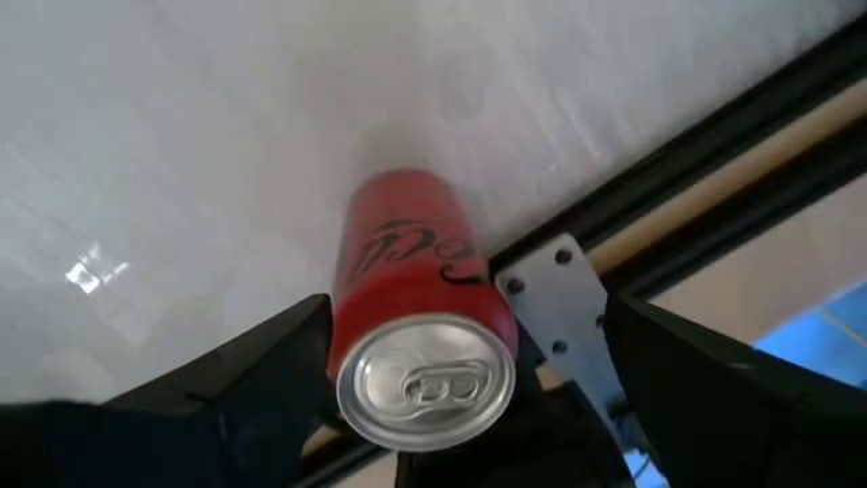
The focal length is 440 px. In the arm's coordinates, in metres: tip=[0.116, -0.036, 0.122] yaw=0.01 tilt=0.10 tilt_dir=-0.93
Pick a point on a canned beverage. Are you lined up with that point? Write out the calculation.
Canned beverage: pixel (426, 327)
Spot straight below the gripper: (460, 256)
Gap right in the picture ≈ -0.012 m
Gap up in the picture ≈ -0.005 m
Picture right, in the arm's axes = (cos(yaw), sin(yaw)) = (cos(0.01), sin(0.01)) = (1.000, 0.010)
Picture up, in the arm's axes = (-sin(yaw), cos(yaw)) = (-0.010, 1.000)
Move = gap right × picture right + gap up × picture up = -0.012 × (1.000, 0.010) + (-0.005) × (-0.010, 1.000) = (-0.012, -0.005) m
New position = tip + move = (0.116, -0.036) + (-0.012, -0.005) = (0.104, -0.041) m
Distance to move = √((-0.012)² + (-0.005)²) = 0.013 m
Lined up (within 0.02 m)? 0.013 < 0.02, so yes
